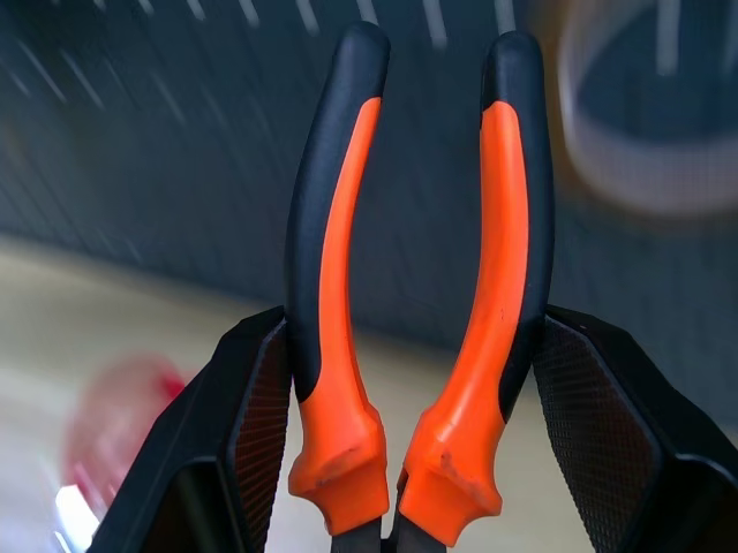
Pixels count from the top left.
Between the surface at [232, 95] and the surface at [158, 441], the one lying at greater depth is the surface at [232, 95].
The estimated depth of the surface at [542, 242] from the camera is 8.6 cm.
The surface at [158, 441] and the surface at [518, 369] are 6.0 cm apart.
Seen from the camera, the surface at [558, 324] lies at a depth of 8.3 cm.
